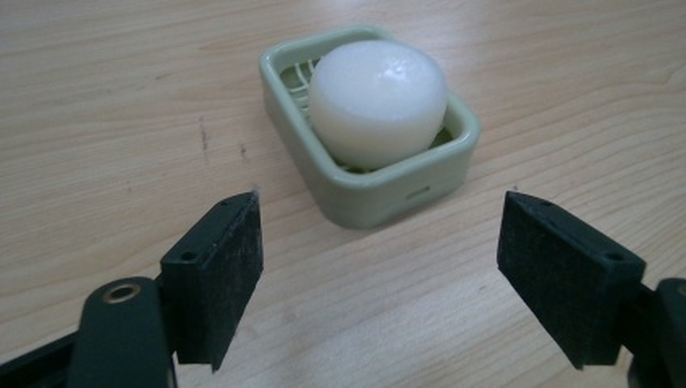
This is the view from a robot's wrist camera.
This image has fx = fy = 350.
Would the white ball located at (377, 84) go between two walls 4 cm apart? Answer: Nope.
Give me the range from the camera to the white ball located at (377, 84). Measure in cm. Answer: 15.5 cm.
